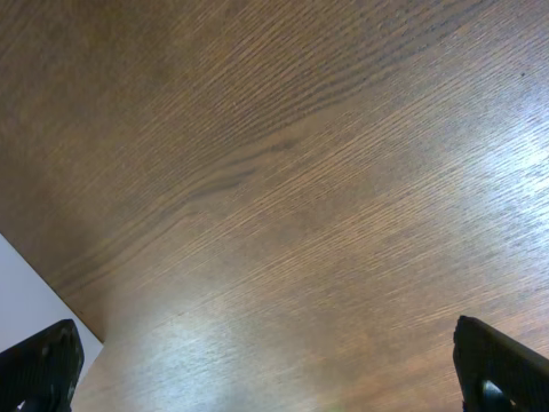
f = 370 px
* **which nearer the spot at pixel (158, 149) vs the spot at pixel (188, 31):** The spot at pixel (188, 31)
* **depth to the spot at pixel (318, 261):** 299 millimetres
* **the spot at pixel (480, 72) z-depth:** 224 millimetres
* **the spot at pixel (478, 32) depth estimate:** 215 millimetres
